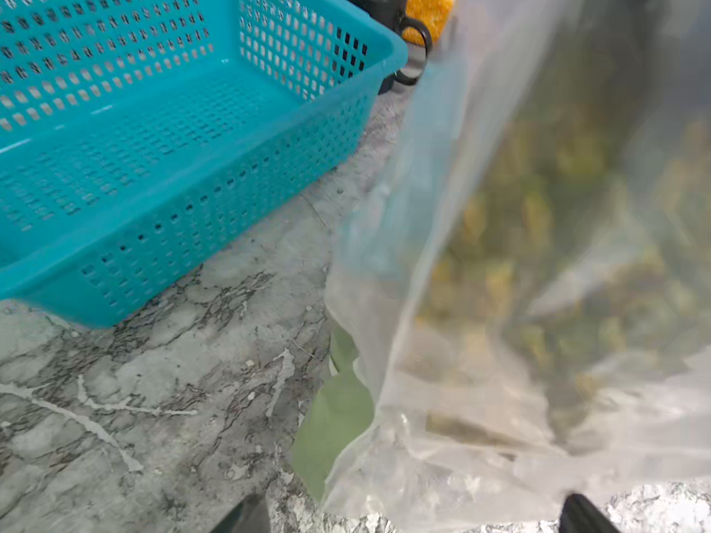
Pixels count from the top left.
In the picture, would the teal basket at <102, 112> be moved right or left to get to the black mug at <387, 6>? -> Right
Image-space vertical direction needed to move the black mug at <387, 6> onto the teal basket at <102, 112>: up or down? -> Down
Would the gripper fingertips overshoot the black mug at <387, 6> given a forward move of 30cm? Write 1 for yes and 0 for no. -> 0
